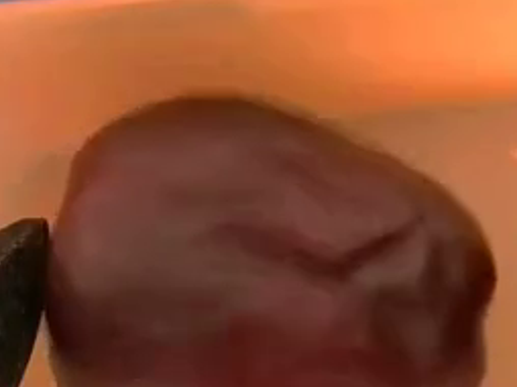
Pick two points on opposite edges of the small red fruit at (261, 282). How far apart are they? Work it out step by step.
True size ≈ 6.7 cm
Edge pixels: (51, 257), (486, 309)
Size in pixels = √((486 − 51)² + (309 − 257)²) = 438 px
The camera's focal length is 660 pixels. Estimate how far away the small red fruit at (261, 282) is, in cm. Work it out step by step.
Depth = focal length × true size ÷ size in pixels = 660 × 6.7 ÷ 438 = 10.1 cm
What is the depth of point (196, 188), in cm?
10.0
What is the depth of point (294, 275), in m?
0.093
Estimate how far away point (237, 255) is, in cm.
9.5
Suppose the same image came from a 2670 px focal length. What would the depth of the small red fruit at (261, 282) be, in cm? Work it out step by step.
Depth = focal length × true size ÷ size in pixels = 2670 × 6.7 ÷ 438 = 40.8 cm
